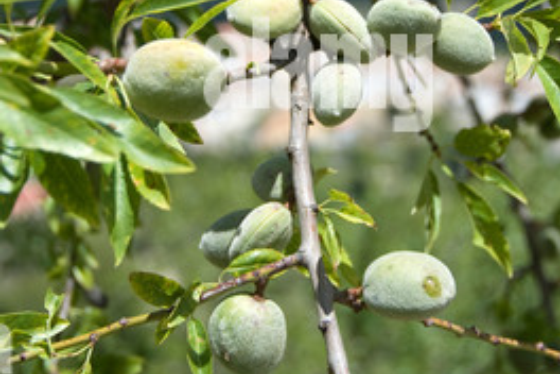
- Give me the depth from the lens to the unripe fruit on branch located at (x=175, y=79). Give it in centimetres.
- The depth of the unripe fruit on branch located at (x=175, y=79) is 60.9 centimetres.
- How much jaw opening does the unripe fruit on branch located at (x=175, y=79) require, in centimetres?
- The unripe fruit on branch located at (x=175, y=79) has a width of 2.9 centimetres.
